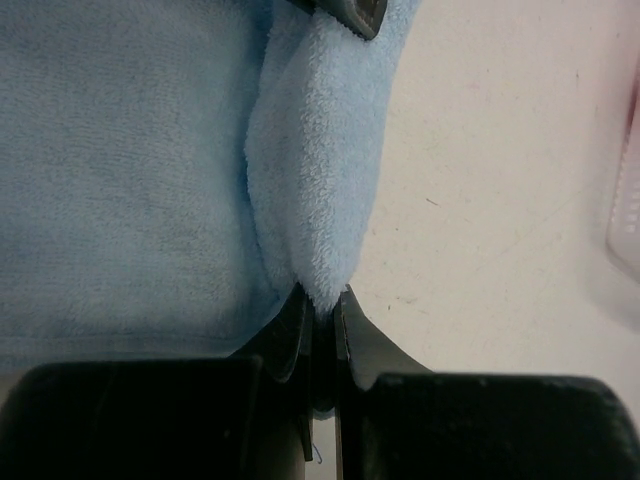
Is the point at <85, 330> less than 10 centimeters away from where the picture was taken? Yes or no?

no

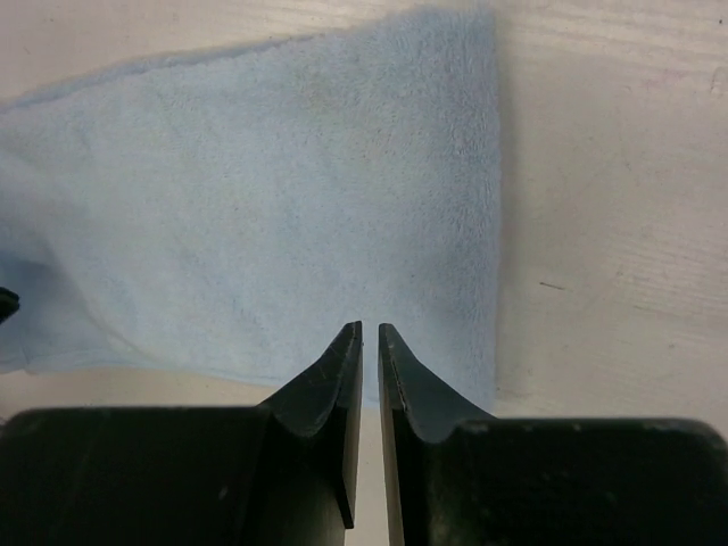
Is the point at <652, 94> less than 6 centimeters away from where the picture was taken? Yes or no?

no

